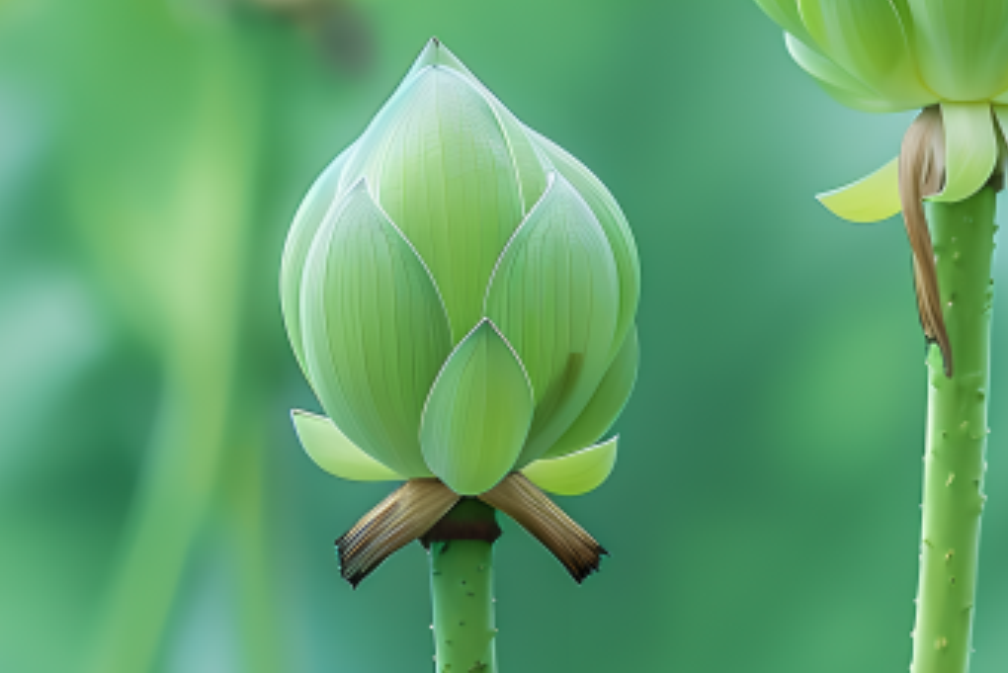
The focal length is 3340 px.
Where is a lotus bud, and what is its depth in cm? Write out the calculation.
Pixel: (463, 315)
Opposite edges: (434, 42), (576, 576)
Size in pixels = √((576 − 434)² + (576 − 42)²) = 553 px
Actual size ≈ 9.8 cm
Distance from the camera = focal length × actual size ÷ size in pixels = 3340 × 9.8 ÷ 553 = 59.2 cm
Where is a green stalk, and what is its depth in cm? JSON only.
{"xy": [140, 641], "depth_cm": 107.0}
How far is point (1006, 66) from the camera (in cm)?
61.1
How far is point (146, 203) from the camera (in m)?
1.203
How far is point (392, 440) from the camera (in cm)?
59.8
